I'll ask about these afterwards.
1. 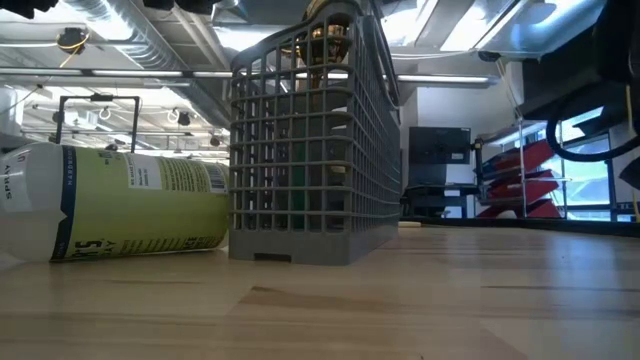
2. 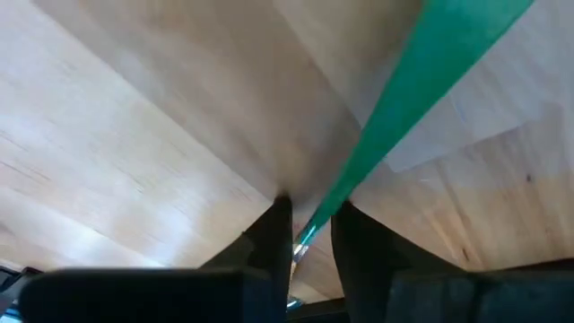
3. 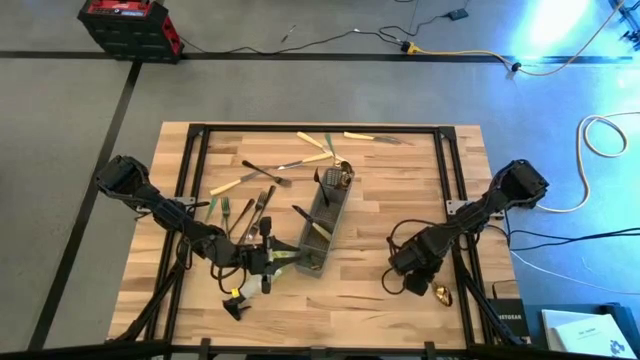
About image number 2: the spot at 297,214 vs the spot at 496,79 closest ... the spot at 496,79
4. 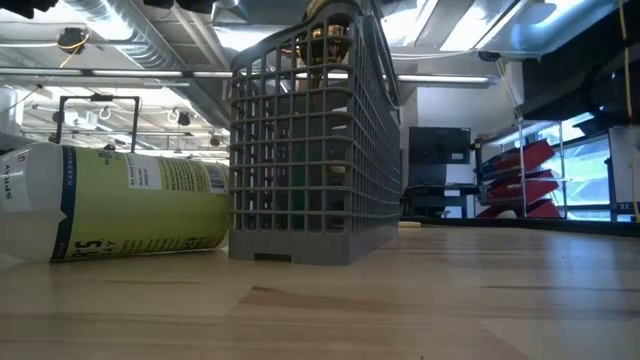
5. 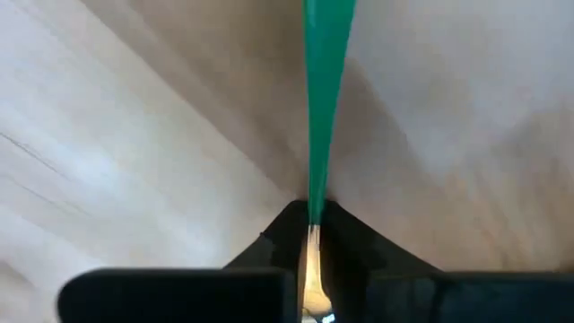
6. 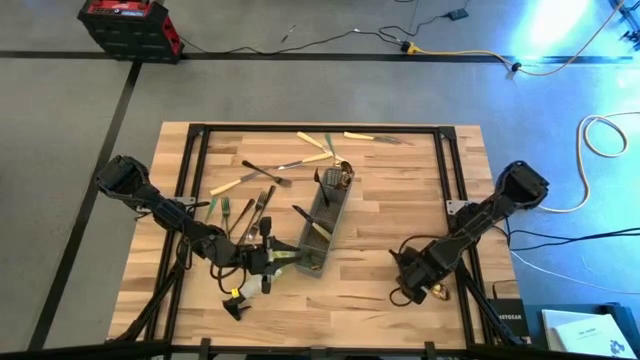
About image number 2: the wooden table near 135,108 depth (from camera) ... 3.2 in
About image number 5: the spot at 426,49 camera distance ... 3.1 in
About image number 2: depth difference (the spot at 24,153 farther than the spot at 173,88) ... 0.9 in
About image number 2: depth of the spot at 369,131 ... 3.2 in
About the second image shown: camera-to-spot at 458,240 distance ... 4.5 in
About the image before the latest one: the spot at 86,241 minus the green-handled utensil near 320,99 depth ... 1.3 in
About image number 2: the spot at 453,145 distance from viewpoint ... 3.2 in
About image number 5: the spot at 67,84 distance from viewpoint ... 3.3 in
